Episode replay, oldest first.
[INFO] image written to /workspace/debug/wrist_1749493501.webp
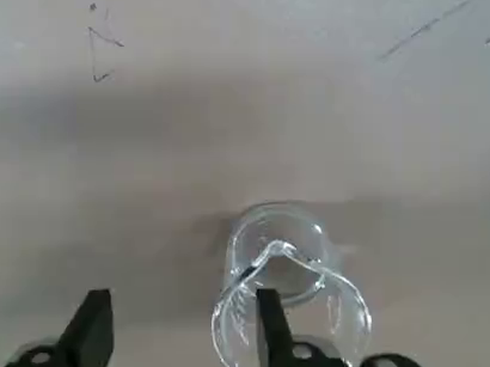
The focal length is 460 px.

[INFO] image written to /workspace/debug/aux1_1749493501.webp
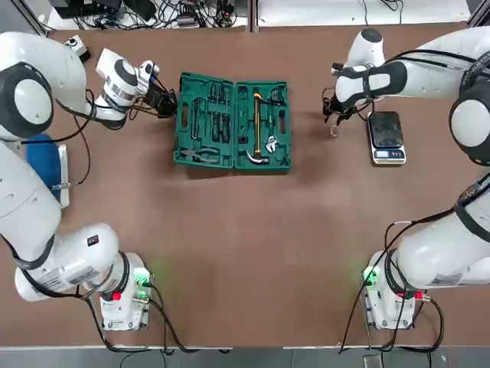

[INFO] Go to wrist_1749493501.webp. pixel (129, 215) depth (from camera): 7.9 inches
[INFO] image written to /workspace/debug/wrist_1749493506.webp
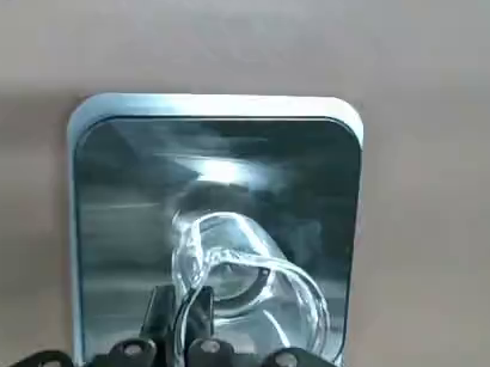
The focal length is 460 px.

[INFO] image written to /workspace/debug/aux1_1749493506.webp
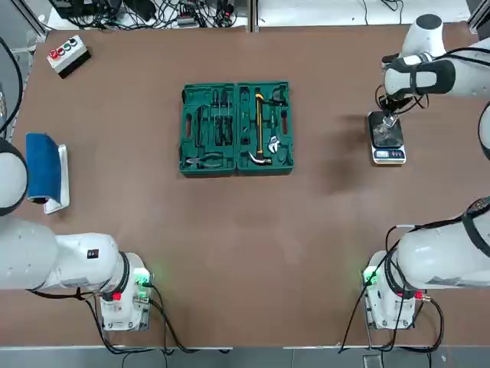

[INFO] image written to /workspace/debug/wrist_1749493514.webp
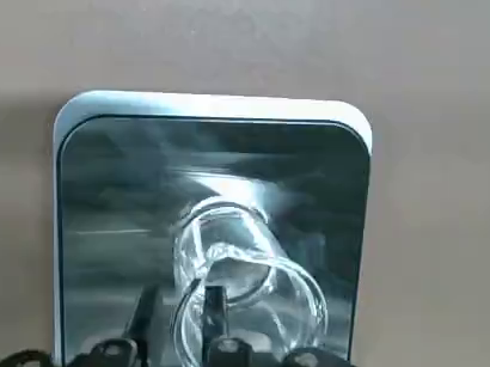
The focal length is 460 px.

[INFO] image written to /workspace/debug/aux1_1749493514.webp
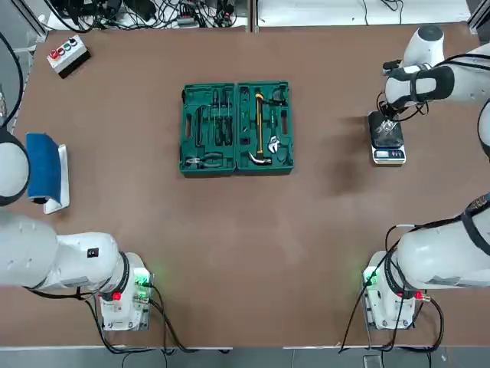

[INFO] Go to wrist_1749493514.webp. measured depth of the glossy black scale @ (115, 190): 7.8 inches
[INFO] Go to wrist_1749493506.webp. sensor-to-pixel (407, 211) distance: 10.7 inches
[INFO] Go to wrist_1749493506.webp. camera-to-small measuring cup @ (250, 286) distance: 8.7 inches
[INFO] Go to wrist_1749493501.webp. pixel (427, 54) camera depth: 7.1 inches
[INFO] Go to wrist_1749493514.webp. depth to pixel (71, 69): 8.0 inches
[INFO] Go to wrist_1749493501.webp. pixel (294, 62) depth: 7.1 inches
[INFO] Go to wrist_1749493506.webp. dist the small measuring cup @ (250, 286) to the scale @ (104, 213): 3.0 inches
